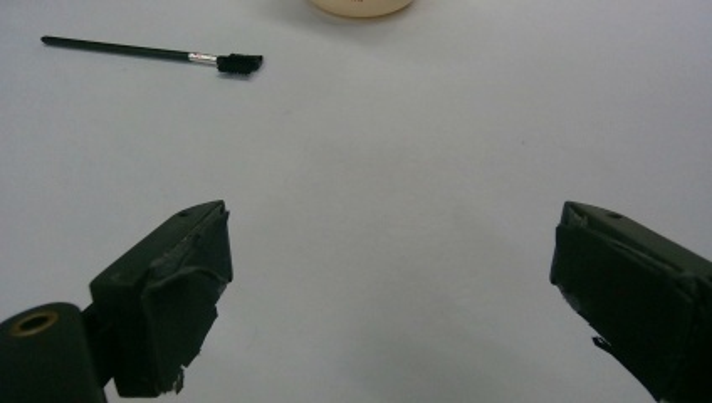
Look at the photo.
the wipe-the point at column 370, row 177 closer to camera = Not in the image
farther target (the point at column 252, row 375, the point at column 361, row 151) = point at column 361, row 151
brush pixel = column 153, row 56
